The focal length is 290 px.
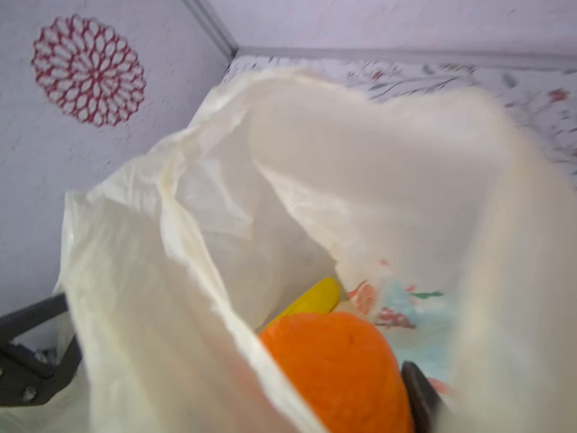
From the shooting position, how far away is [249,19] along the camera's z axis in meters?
0.61

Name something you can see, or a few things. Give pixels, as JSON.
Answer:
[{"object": "yellow fruit", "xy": [314, 298]}, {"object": "orange", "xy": [338, 379]}]

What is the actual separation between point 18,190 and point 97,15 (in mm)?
308

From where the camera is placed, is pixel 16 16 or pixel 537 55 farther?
pixel 16 16

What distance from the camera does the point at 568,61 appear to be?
315 mm

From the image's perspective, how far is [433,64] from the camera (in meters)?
0.41

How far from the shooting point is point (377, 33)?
0.47 metres

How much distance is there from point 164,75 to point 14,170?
306mm

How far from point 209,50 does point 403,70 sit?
476 mm

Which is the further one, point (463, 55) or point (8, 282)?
point (8, 282)

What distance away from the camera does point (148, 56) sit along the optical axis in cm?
61.1

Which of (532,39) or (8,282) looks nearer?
(532,39)

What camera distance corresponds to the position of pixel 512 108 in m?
0.33

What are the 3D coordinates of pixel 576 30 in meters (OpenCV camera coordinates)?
(0.352, -0.212, 0.311)

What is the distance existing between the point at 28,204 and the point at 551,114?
31.13 inches

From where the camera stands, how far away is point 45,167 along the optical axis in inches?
21.42

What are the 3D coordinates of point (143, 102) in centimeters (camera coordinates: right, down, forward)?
(-29.5, -22.0, 62.8)

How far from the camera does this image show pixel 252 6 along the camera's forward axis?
0.57 m
